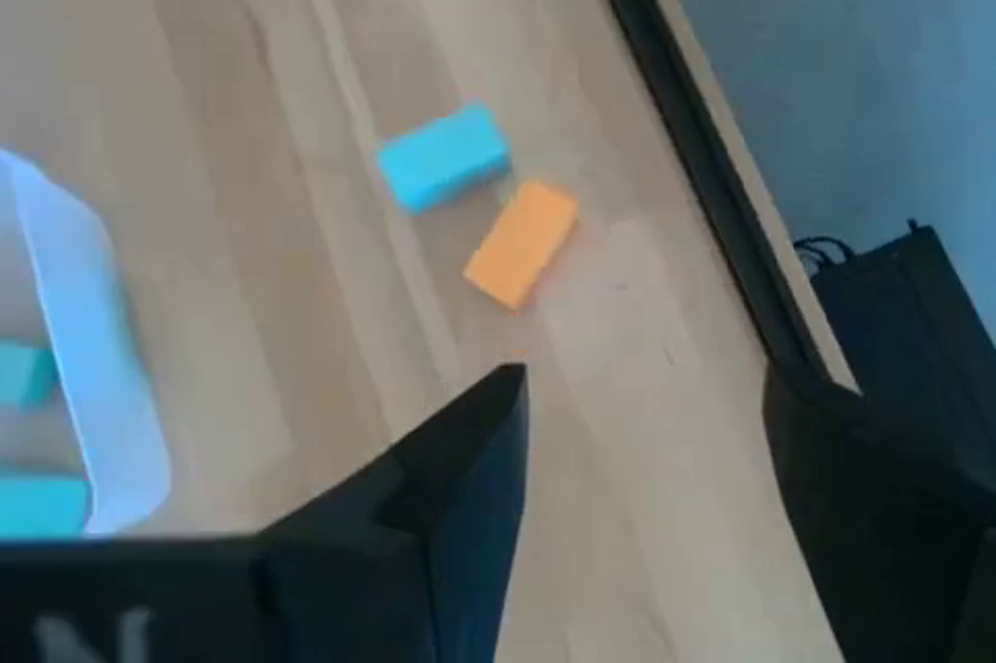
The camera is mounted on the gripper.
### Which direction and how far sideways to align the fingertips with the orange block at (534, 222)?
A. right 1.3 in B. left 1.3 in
B.

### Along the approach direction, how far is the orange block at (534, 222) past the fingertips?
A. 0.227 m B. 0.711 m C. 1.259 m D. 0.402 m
A.

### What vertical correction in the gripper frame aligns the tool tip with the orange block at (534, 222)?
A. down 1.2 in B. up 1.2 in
A.

